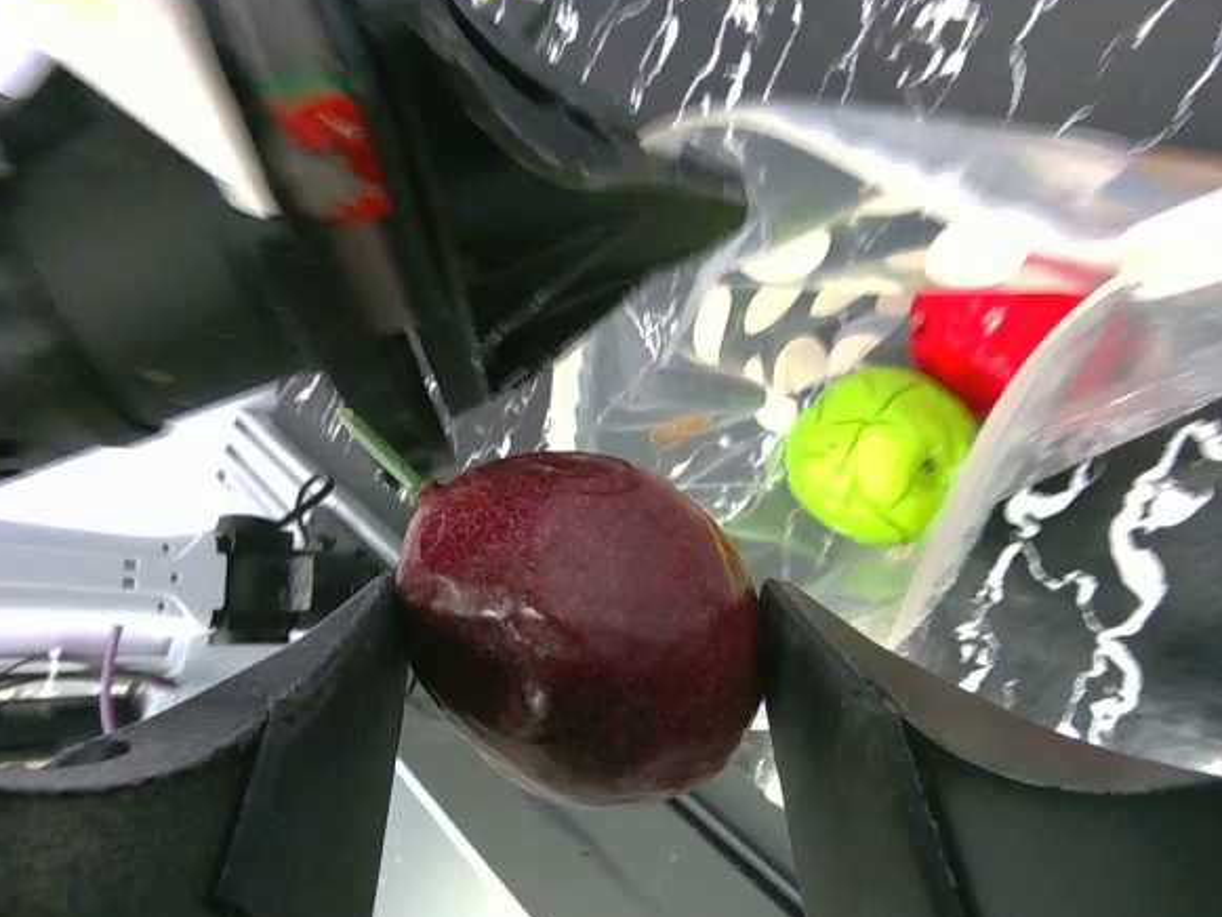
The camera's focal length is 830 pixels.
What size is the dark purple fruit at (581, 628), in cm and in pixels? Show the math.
Actual span ~ 5.6 cm
Opposite edges: (409, 636), (756, 620)
Span in the image = sqrt((756 - 409)**2 + (636 - 620)**2) = 347 px
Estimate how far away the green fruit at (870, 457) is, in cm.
30.5
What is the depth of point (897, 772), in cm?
8.1
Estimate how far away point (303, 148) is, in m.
0.098
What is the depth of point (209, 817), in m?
0.067
